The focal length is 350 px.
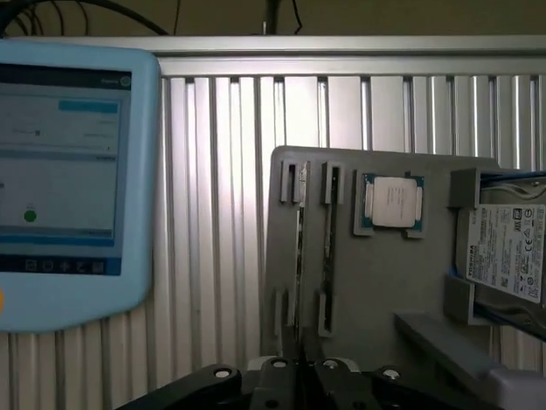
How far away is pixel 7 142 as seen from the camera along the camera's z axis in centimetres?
27.1

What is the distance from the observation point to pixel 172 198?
30.8 centimetres

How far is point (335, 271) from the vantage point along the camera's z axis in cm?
30.7

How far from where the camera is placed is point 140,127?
0.894ft

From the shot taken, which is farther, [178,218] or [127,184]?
[178,218]

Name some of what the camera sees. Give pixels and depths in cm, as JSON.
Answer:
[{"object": "pendant", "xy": [61, 187], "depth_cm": 27.1}, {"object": "ram", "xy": [299, 283], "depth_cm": 29.5}, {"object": "CPU", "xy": [391, 201], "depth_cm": 29.5}]

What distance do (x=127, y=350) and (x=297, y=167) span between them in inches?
8.74

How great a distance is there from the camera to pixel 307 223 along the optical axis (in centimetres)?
30.4

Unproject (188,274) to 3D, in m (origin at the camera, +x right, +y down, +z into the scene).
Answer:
(-0.076, 0.063, 0.307)

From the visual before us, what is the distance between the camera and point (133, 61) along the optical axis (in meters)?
0.27

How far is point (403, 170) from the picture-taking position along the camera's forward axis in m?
0.31

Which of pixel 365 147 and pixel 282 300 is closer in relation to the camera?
pixel 282 300

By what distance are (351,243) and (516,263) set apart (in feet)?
0.40

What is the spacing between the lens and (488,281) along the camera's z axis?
0.849ft

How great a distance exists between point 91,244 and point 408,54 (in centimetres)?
32.5

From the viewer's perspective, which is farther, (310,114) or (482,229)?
(310,114)

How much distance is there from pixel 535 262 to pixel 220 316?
242 millimetres

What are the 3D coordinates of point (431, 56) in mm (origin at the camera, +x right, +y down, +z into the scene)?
(149, -139, 322)
